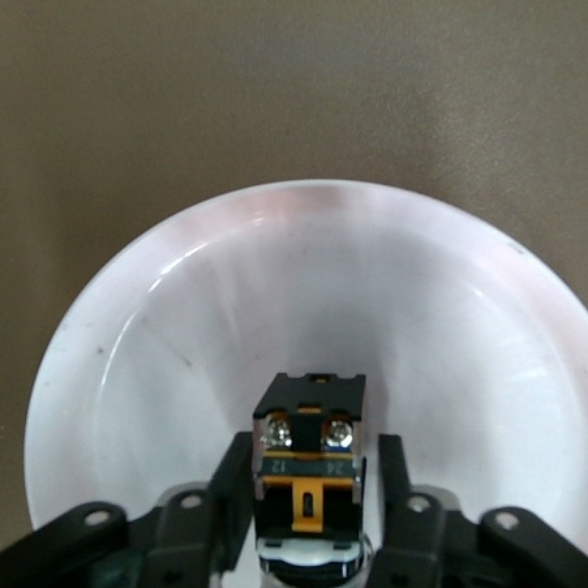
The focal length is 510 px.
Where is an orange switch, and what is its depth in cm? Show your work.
Location: (308, 416)
Opposite edges: (252, 483), (364, 481)
Size in pixels = √((364 - 252)² + (483 - 481)²) = 112 px
Physical size ≈ 3.0 cm
Depth = focal length × physical size / size in pixels = 510 × 3.0 / 112 = 13.7 cm
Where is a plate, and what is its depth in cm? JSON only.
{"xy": [323, 266], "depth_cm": 15.3}
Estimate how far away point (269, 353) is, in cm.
16.0
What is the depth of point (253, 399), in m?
0.163
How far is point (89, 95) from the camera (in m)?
0.154
